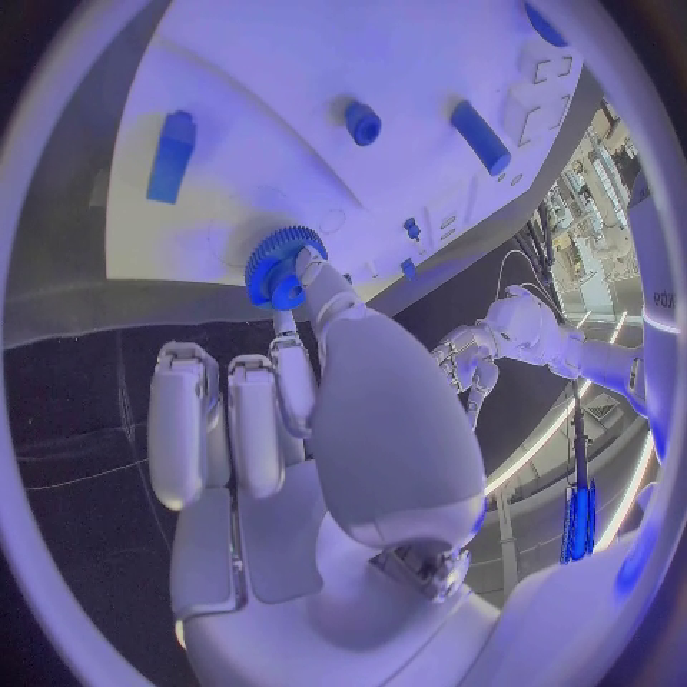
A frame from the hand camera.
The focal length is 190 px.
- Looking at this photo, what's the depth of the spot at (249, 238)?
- 12.0 cm
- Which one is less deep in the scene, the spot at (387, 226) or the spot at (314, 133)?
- the spot at (314, 133)
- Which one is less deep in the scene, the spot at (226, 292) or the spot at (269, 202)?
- the spot at (269, 202)
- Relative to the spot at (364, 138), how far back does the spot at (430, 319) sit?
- 69.1 cm
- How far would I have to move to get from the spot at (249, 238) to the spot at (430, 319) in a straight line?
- 78.0 cm
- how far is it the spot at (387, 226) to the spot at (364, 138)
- 13.0 cm
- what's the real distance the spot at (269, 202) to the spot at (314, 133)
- 4.8 cm
